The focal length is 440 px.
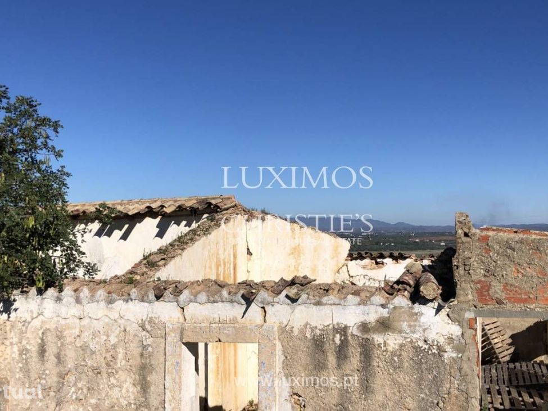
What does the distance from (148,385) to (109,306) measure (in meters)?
1.17

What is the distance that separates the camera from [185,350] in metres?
5.87

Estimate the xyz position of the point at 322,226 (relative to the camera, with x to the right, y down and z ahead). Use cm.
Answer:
(157, 69, 1417)

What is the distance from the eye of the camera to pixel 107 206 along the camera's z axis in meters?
9.13

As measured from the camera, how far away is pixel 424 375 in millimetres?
5021

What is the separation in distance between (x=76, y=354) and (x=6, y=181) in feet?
8.25

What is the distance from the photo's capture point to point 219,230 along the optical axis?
904 centimetres

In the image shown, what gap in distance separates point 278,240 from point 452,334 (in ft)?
20.5

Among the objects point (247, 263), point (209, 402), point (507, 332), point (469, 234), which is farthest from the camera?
point (507, 332)

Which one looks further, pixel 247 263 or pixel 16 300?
pixel 247 263

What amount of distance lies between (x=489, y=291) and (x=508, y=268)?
34 centimetres

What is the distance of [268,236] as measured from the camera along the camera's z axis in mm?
10630

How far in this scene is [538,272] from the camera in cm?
488

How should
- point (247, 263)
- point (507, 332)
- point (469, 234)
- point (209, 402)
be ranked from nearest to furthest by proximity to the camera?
point (469, 234) → point (209, 402) → point (247, 263) → point (507, 332)

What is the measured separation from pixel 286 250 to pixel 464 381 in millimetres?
6539

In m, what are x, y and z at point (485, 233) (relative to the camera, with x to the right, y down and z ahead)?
(2.47, 0.32, 5.02)

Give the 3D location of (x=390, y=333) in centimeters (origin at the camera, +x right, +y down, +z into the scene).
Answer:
(137, 150, 511)

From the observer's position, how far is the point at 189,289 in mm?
5894

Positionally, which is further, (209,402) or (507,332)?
(507,332)

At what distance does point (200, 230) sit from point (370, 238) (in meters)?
42.4

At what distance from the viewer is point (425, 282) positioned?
501cm

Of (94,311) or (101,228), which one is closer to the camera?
(94,311)

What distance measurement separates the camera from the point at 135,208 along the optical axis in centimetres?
980
